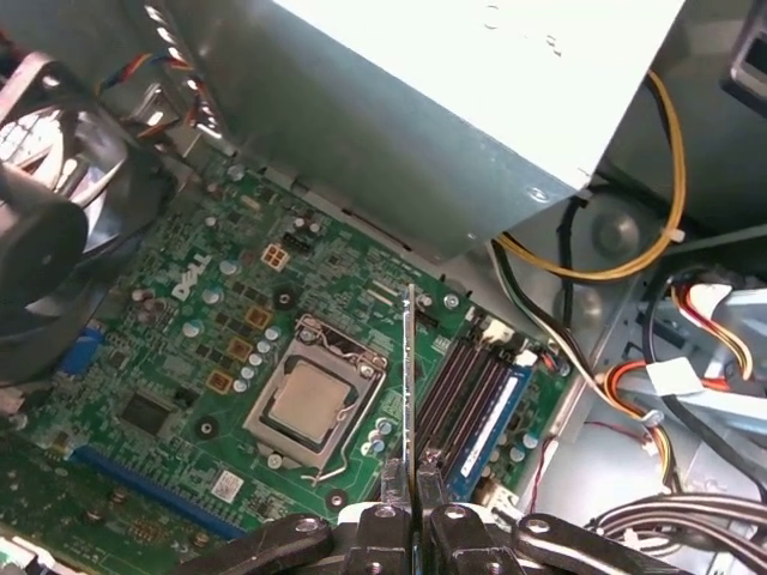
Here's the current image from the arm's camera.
Prompt: Is the breadth of the CPU socket smaller than 1 inch? Answer yes or no.
Response: no

Prompt: Depth of the motherboard from the viewer in inches?
Response: 9.4 inches

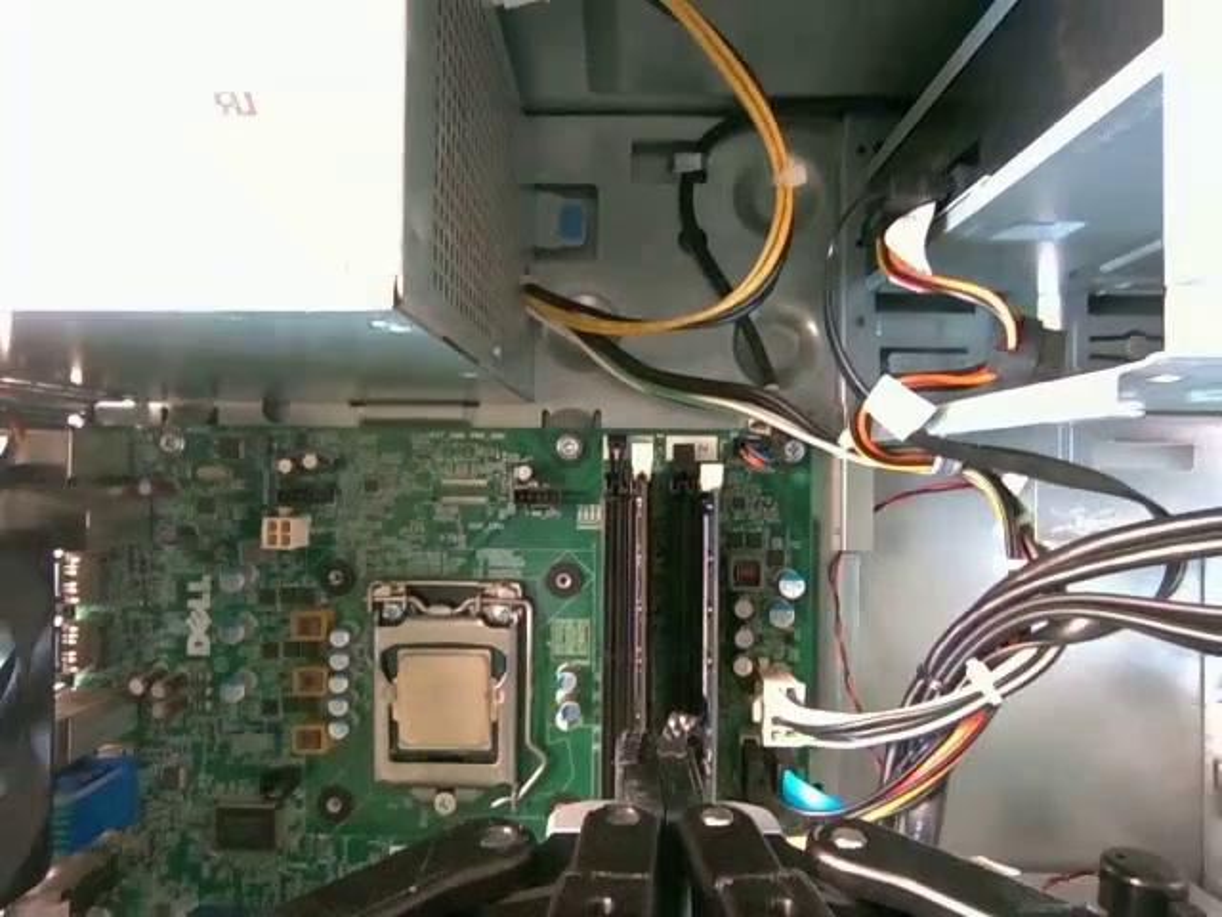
Prompt: Depth of the CPU socket from the viewer in inches?
Response: 9.6 inches

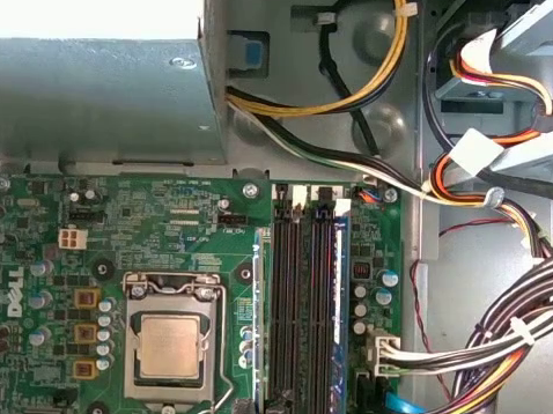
Prompt: Depth of the CPU socket from the viewer in inches?
Response: 9.3 inches

